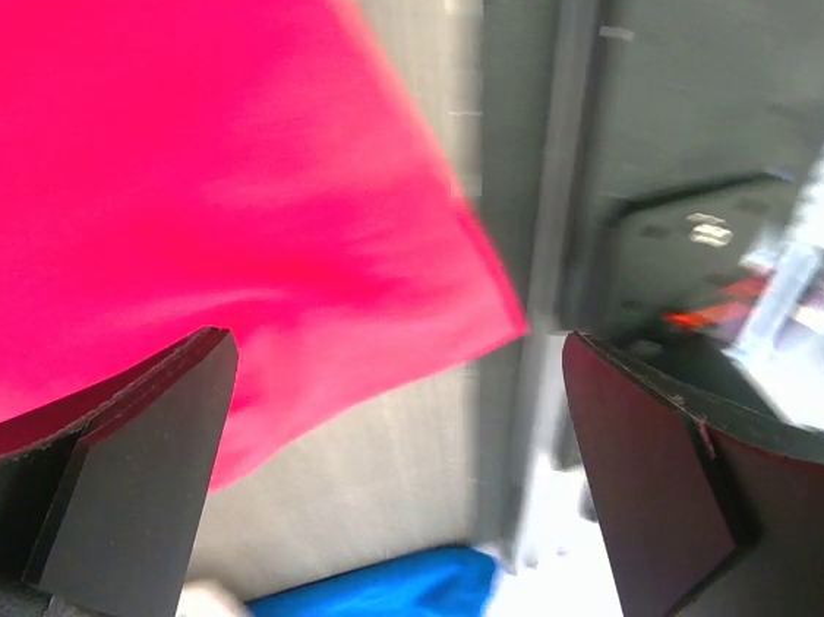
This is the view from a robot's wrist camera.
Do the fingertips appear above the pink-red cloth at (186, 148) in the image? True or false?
False.
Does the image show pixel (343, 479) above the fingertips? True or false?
False.
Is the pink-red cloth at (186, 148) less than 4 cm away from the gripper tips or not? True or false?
False.
